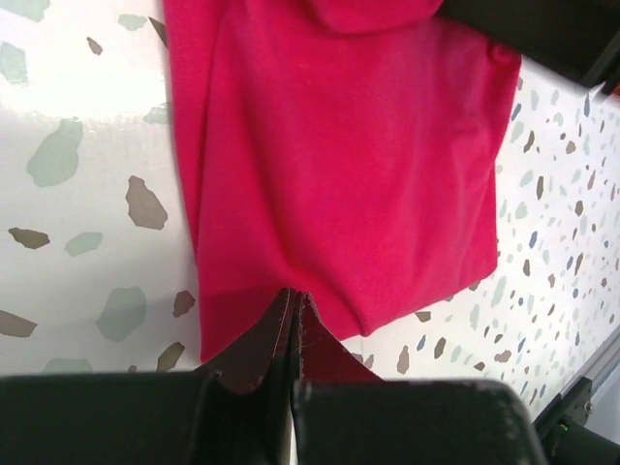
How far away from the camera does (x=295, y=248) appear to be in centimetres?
14.9

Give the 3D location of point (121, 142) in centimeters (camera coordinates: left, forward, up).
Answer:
(6.7, 12.8, 3.2)

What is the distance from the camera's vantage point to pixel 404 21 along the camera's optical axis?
155mm

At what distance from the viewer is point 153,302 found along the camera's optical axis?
0.473ft

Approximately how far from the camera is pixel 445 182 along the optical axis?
7.79 inches

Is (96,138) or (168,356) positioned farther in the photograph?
(168,356)

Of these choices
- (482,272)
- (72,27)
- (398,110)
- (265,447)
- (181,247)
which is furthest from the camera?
(482,272)

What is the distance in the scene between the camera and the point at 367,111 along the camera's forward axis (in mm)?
159

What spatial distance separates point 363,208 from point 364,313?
4.5 centimetres

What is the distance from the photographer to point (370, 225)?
6.45 inches

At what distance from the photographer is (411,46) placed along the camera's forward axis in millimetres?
169

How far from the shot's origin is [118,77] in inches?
4.88

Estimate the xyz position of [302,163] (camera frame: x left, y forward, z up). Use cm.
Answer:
(0.5, 14.2, 2.7)

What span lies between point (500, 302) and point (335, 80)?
25.1 centimetres

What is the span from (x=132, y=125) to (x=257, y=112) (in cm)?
4.3

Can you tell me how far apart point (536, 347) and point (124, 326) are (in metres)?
0.389

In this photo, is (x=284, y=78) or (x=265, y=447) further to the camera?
(x=284, y=78)
